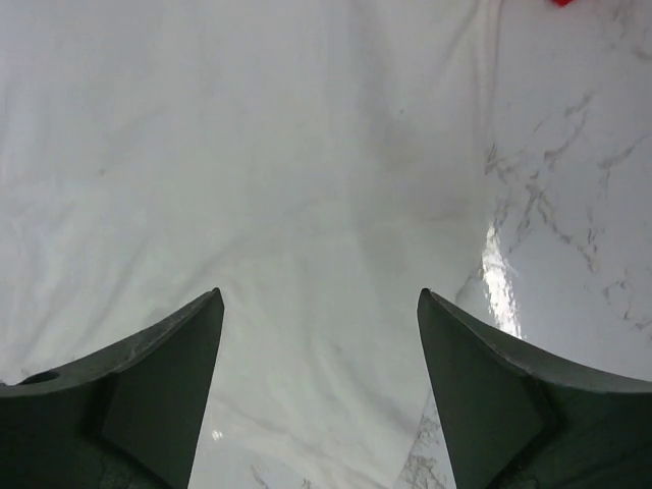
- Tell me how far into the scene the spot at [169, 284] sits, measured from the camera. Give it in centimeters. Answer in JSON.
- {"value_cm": 28}
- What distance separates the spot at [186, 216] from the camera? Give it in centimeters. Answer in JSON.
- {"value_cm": 27}
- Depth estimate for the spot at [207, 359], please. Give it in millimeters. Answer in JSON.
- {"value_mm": 128}
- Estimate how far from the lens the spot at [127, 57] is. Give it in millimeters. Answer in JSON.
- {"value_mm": 273}
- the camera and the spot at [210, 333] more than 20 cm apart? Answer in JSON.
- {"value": false}
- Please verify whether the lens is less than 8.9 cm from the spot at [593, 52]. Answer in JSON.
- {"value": false}
